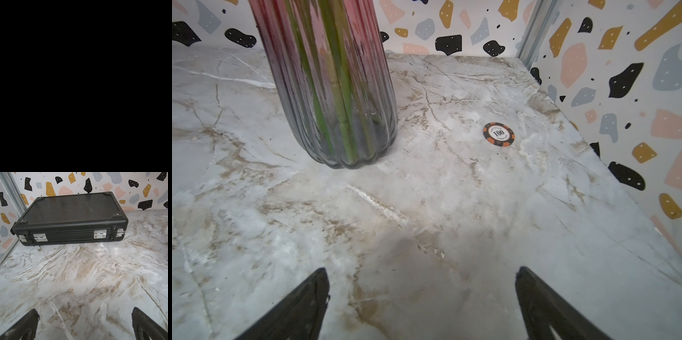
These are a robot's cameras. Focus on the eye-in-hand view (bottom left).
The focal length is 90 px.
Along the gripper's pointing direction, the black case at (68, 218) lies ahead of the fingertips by 0.209 m.
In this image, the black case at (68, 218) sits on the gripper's left.
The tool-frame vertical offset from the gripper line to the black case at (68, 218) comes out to 0.065 m up.
